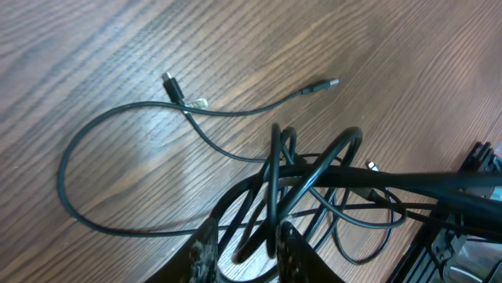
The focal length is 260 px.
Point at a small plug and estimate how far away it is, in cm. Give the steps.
Pixel: (171, 86)
Endpoints: (164, 73), (180, 105)
Size in the image = √((180 − 164)² + (105 − 73)²) = 36 px
True size ≈ 3.2 cm
Depth = focal length × true size / size in the image = 260 × 3.2 / 36 = 23.1 cm
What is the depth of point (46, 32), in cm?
19.8
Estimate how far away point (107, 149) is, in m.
0.218
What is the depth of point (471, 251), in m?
0.398
